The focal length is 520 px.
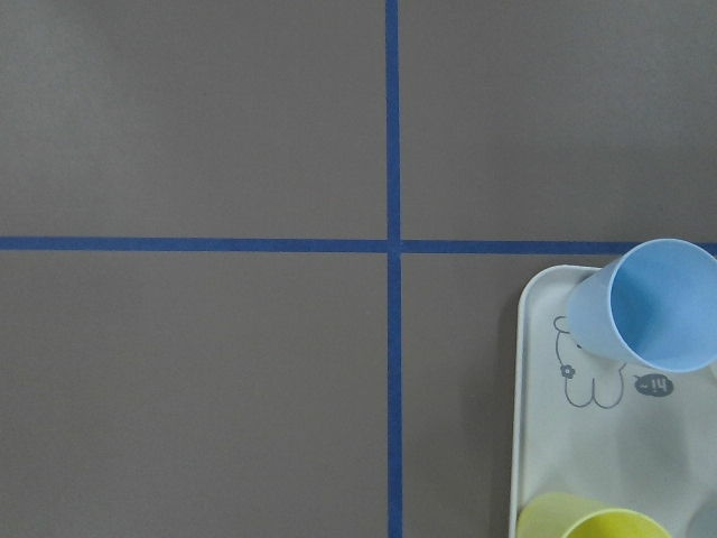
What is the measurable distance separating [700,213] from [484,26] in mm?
220

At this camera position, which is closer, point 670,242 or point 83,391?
point 670,242

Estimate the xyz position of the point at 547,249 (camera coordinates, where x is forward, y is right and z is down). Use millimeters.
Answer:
(383, 138, -17)

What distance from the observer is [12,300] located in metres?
0.347

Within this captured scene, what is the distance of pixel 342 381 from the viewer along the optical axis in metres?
0.357

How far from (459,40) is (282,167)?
17.0cm

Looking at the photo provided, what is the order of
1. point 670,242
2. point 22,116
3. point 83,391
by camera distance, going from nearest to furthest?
point 670,242 < point 83,391 < point 22,116

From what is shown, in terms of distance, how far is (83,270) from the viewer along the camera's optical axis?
354 mm

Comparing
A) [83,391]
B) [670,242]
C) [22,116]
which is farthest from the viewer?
[22,116]

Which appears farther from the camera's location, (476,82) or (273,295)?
(476,82)

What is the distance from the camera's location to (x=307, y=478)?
13.64 inches

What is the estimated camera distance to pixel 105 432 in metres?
0.340

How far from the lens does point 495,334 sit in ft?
1.213

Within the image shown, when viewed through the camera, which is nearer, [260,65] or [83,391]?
[83,391]

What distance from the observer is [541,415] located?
1.187 feet

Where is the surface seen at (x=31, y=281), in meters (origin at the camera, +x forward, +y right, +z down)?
(0.350, -0.220, 0.007)

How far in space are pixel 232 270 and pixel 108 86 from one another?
16.2cm

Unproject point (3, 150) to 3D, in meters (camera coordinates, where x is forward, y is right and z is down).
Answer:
(0.361, -0.248, -0.085)

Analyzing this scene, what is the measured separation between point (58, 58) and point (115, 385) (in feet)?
0.778

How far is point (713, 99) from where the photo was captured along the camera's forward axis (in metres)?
0.414

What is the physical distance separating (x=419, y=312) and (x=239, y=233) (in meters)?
0.138

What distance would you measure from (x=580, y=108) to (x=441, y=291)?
0.183 m

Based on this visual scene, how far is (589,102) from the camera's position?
15.92 inches
